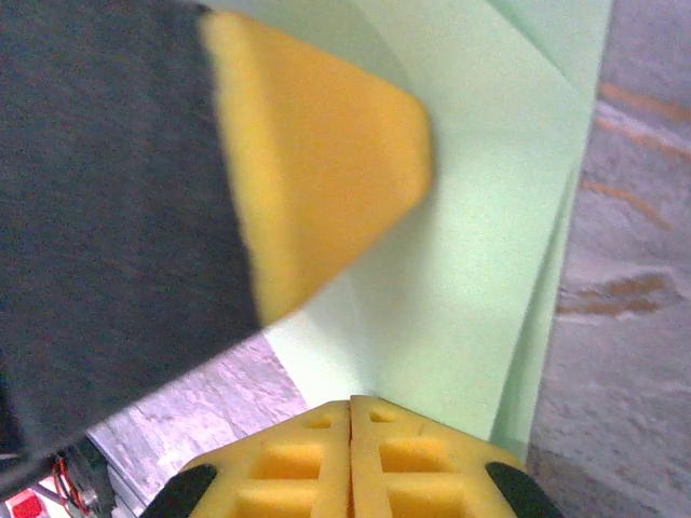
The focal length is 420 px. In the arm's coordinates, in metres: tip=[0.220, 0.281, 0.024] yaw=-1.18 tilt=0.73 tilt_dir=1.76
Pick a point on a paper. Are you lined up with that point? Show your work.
Paper: at (421, 326)
Going straight down, the gripper lands at: (372, 403)
Gap right in the picture ≈ 0.013 m
Gap up in the picture ≈ 0.024 m
Picture right, in the arm's axes = (cos(yaw), sin(yaw)) = (cos(-1.18), sin(-1.18)) = (0.381, -0.925)
Picture up, in the arm's axes = (-sin(yaw), cos(yaw)) = (0.925, 0.381)
Move = gap right × picture right + gap up × picture up = 0.013 × (0.381, -0.925) + 0.024 × (0.925, 0.381) = (0.027, -0.003) m
Target = tip + move = (0.220, 0.281) + (0.027, -0.003) = (0.247, 0.278) m
Distance to move = √(0.027² + (-0.003)²) = 0.027 m
Lined up (within 0.02 m)? 0.027 ≥ 0.02, so no
